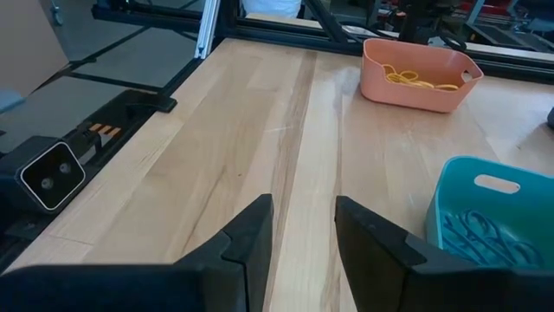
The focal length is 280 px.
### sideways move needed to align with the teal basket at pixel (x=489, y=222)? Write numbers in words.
Right seventeen centimetres.

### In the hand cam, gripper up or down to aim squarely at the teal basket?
Down.

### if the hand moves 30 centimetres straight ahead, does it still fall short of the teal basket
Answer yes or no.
No.

